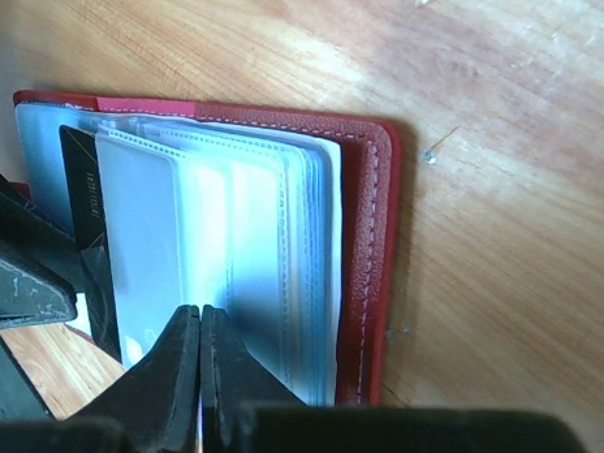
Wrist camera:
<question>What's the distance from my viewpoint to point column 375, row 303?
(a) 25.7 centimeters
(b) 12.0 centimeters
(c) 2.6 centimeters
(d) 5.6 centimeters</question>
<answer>b</answer>
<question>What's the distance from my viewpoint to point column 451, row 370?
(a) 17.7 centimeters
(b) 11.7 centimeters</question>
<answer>b</answer>
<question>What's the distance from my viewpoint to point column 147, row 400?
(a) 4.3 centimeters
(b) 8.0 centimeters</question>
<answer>b</answer>
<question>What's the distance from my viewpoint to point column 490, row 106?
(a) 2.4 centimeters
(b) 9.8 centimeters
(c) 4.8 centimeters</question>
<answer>b</answer>
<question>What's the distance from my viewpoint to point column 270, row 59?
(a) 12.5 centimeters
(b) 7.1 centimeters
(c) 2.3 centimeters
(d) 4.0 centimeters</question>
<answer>a</answer>
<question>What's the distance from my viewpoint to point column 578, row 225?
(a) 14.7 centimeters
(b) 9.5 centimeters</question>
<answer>b</answer>
